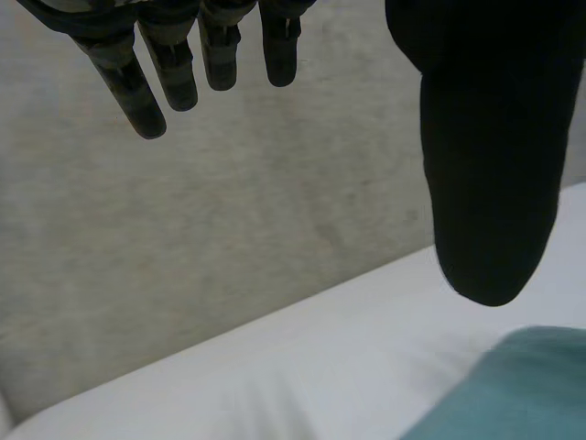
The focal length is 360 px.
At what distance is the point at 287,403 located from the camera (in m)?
0.382

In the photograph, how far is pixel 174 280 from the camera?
624 mm

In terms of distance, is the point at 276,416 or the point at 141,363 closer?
the point at 276,416

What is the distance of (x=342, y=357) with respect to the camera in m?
0.436

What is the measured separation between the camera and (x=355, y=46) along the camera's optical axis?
2.246ft

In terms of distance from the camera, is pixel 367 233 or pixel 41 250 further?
pixel 367 233

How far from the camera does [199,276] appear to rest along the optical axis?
634mm

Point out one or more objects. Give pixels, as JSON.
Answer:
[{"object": "towel", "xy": [522, 385]}]

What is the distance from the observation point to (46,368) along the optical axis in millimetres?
582

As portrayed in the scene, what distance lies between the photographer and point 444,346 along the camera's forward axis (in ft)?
1.289

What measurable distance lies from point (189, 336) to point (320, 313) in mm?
239

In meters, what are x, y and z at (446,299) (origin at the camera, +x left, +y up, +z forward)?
(-0.210, -0.105, 0.494)

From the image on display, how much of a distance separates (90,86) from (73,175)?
0.147m

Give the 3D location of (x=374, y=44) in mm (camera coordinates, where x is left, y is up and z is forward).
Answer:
(-155, 347, 694)

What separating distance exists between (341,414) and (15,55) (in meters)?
0.684

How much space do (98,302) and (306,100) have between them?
1.665ft

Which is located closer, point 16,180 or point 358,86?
point 16,180

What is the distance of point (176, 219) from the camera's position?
24.43 inches
